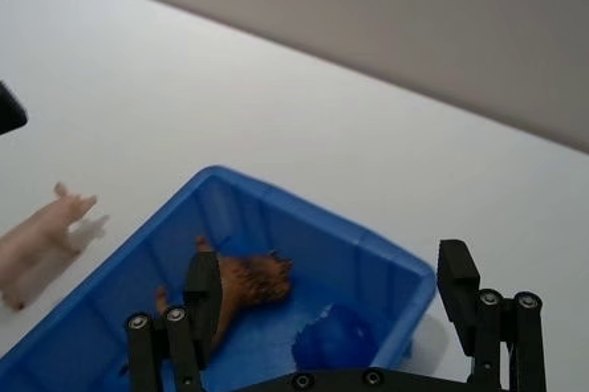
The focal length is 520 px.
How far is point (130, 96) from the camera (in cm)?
55.4
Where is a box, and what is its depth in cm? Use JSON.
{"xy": [319, 211], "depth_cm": 33.3}
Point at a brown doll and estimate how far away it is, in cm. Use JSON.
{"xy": [239, 284], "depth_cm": 34.3}
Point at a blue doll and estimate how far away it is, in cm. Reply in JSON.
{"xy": [336, 338], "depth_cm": 30.5}
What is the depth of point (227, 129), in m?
0.505
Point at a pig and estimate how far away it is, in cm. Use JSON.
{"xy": [31, 246], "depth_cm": 36.8}
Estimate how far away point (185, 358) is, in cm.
13.4
